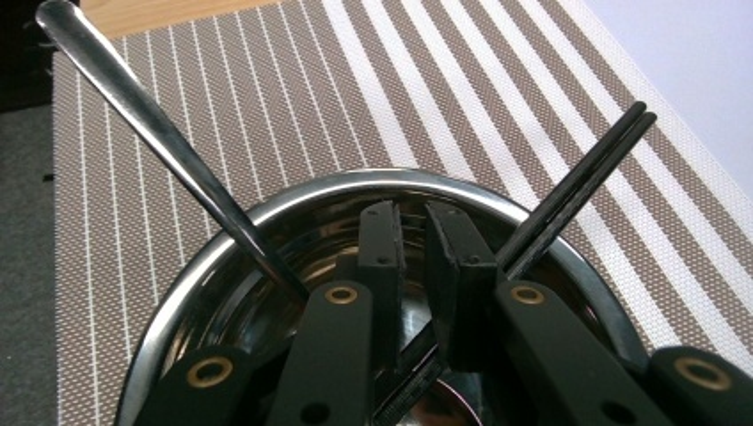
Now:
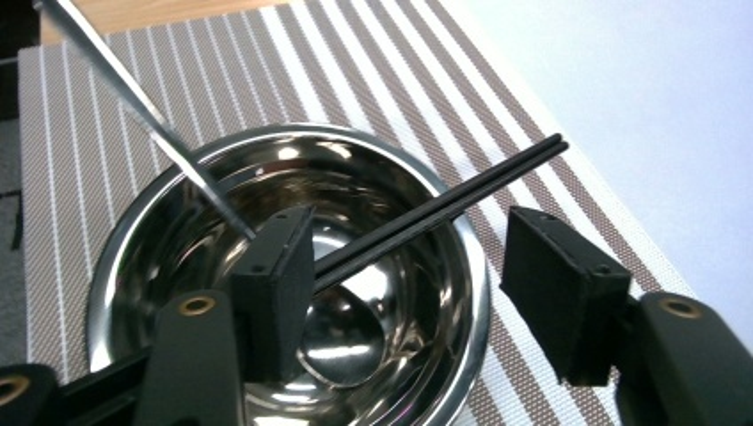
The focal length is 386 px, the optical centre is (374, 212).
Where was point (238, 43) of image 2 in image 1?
[295, 38]
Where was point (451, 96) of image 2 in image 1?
[559, 106]
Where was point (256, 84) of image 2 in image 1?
[317, 91]
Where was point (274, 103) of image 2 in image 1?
[338, 116]
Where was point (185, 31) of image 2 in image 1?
[234, 23]
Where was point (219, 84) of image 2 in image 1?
[273, 91]
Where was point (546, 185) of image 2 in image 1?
[690, 232]
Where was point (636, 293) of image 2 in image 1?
out of view
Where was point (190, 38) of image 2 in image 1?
[240, 33]
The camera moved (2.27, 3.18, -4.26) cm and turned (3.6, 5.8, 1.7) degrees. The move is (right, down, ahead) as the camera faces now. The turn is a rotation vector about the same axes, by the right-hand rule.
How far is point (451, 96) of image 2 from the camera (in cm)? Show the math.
In image 1: (559, 106)
Lens distortion: small
With the camera's turn undone = (559, 106) rotated by (-3.6, -5.8, -1.7) degrees = (508, 131)
Disparity in x = 508 - 451 = 57 px
Pixels from centre = 508 - 374 = 134 px
Depth = (focal length * move right - pixels from centre * move ahead) / disparity = (386 * 2.27 - 134 * (-4.26)) / 57 = (876.22 - (-570.84)) / 57 = 1447.06 / 57 = 25.4 cm
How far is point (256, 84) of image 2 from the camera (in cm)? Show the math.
In image 1: (317, 91)
Lens distortion: small
With the camera's turn undone = (317, 91) rotated by (-3.6, -5.8, -1.7) degrees = (274, 117)
Disparity in y = 117 - 84 = 33 px
Pixels from centre = 117 - 212 = -95 px
Depth = (focal length * move down - pixels from centre * move ahead) / disparity = (386 * 3.18 - (-95) * (-4.26)) / 33 = (1227.48 - 404.7) / 33 = 822.78 / 33 = 24.9 cm
